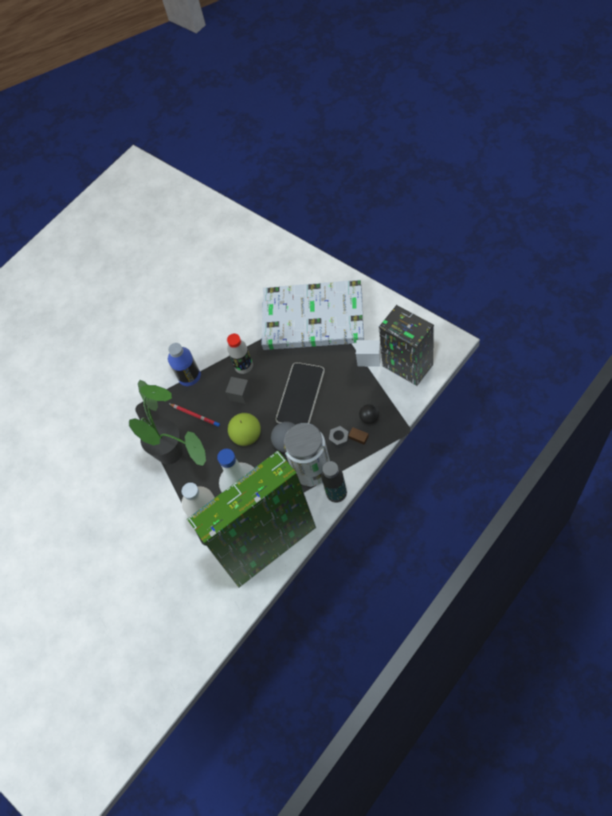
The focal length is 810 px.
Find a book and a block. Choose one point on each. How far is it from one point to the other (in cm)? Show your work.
Book: pixel (312, 315), depth ≈ 188.1 cm
Block: pixel (368, 353), depth ≈ 177.8 cm
Offset in the image plane ≈ 15.4 cm
Depth offset = 188.1 - 177.8 = 10.3 cm
Distance = sqrt(offset in the image plane^2 + depth offset^2) = sqrt(15.4^2 + 10.3^2) = 18.5 cm
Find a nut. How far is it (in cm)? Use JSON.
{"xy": [335, 433], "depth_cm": 174.8}
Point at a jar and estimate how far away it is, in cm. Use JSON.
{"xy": [306, 453], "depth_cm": 158.3}
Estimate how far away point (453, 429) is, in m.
2.452
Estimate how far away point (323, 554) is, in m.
2.326
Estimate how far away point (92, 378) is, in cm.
190.8
